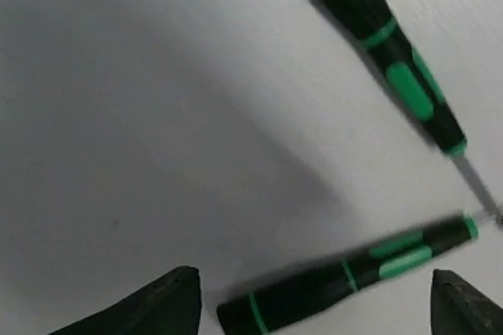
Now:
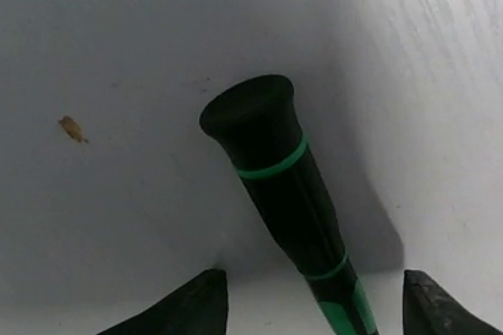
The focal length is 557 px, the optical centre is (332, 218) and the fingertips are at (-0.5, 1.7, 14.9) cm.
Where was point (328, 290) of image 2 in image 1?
[389, 50]
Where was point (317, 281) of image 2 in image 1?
[376, 47]
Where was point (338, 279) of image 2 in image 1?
[394, 38]
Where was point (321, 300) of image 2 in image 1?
[385, 69]
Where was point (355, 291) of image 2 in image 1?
[414, 57]
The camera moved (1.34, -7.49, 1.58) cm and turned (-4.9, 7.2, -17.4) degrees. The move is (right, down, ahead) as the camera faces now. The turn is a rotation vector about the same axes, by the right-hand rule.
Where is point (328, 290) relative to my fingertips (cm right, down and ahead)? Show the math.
Match in image 1: (389, 50)
Lens distortion: small
Corrected for the turn = (389, 50) rotated by (4.9, -7.2, 17.4) degrees = (376, 14)
Shift in y = 14 - 290 = -276 px
Pixels from centre = 14 - 218 = -204 px
Depth = (focal length · move down - pixels from centre · move ahead) / shift = (557 · (-7.49) - (-204) · 1.58) / (-276) = (-4171.93 - (-322.32)) / (-276) = -3849.61 / (-276) = 13.9 cm
Right of the camera = (x - centre x) · depth / focal length = (328 - 332) · 13.9 / 557 = -0.1 cm
Down from the camera = (y - centre y) · depth / focal length = (290 - 218) · 13.9 / 557 = 1.8 cm
From the fingertips = (right, down, depth) - fingertips = (-0.1, 1.8, 13.9) - (-0.5, 1.7, 14.9) = (0.4, 0.1, -1.0) cm
Between the fingers? yes
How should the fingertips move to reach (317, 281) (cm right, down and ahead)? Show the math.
Match in image 1: (376, 47)
Lens distortion: small
Corrected for the turn = (376, 47) rotated by (4.9, -7.2, 17.4) degrees = (365, 7)
Shift in y = 7 - 281 = -274 px
Pixels from centre = 7 - 218 = -211 px
Depth = (focal length · move down - pixels from centre · move ahead) / shift = (557 · (-7.49) - (-211) · 1.58) / (-274) = (-4171.93 - (-333.38)) / (-274) = -3838.55 / (-274) = 14.0 cm
Right of the camera = (x - centre x) · depth / focal length = (317 - 332) · 14.0 / 557 = -0.4 cm
Down from the camera = (y - centre y) · depth / focal length = (281 - 218) · 14.0 / 557 = 1.6 cm
From the fingertips = (right, down, depth) - fingertips = (-0.4, 1.6, 14.0) - (-0.5, 1.7, 14.9) = (0.1, -0.1, -0.9) cm
Between the fingers? yes
